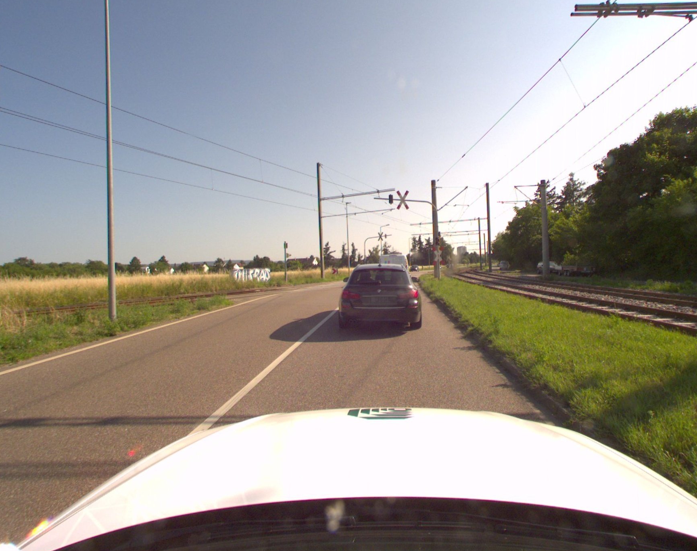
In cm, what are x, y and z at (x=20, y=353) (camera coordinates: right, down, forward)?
(-532, 123, 682)

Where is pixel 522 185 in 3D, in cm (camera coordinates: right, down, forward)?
(1292, -659, 2784)

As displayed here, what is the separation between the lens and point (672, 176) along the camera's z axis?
23.2m

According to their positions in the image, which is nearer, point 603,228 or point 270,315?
point 270,315

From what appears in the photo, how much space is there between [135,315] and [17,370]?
11.8ft

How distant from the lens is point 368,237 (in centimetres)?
5586

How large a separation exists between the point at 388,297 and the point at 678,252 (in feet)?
81.6

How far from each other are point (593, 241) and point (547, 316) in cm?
2906

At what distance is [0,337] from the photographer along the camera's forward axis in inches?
273

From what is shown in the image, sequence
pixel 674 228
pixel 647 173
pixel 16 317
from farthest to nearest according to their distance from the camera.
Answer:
pixel 647 173, pixel 674 228, pixel 16 317

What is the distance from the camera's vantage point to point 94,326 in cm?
930

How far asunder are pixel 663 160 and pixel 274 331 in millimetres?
29783

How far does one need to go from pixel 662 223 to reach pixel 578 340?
23.6 meters

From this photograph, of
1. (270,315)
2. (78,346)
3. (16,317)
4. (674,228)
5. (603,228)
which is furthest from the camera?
(603,228)

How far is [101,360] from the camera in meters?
6.53

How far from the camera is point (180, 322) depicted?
1048 centimetres

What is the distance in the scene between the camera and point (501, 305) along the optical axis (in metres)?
9.59

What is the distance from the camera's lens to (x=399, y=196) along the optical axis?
25488 millimetres

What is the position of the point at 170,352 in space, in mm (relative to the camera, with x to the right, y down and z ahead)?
(-3028, 1298, 7006)

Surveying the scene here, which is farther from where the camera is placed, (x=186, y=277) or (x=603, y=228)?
(x=603, y=228)

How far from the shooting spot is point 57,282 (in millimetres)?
18064

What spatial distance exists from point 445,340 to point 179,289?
712 inches

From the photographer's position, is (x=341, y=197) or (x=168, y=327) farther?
(x=341, y=197)
